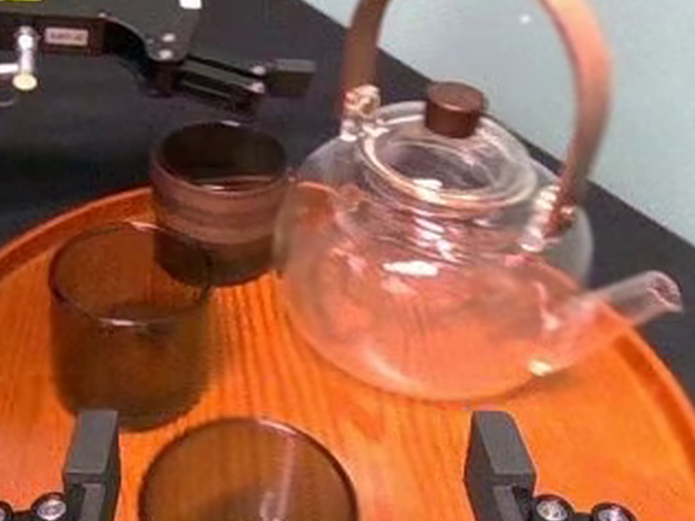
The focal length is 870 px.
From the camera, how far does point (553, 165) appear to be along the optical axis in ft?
1.947

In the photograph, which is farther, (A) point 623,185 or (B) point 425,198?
(A) point 623,185

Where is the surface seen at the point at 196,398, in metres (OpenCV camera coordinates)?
(-0.064, 0.058, 0.370)

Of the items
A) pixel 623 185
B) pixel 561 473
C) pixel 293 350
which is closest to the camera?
pixel 561 473

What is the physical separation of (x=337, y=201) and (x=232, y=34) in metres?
0.390

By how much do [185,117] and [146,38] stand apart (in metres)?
0.210

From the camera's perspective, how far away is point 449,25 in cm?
66.9

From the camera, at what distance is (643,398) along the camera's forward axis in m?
0.412

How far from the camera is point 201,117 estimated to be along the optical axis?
0.587 meters

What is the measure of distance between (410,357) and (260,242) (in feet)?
0.330

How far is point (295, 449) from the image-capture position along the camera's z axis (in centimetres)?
29.0

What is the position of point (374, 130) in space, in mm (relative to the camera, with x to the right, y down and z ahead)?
(12, -59, 390)

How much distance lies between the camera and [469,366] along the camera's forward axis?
370 millimetres

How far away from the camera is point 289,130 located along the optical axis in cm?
59.0

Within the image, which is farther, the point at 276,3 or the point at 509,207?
the point at 276,3

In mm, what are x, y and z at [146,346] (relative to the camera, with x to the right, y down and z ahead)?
(-77, 33, 330)

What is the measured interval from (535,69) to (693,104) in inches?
4.86

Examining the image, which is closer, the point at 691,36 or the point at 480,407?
the point at 480,407

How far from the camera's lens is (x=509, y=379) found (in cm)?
37.9

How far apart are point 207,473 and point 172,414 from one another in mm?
70

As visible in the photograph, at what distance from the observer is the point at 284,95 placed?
39.9cm

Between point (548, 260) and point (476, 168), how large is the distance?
0.048 meters

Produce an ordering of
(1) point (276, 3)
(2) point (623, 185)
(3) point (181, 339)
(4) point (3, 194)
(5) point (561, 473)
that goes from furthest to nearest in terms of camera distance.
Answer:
(1) point (276, 3)
(2) point (623, 185)
(4) point (3, 194)
(5) point (561, 473)
(3) point (181, 339)
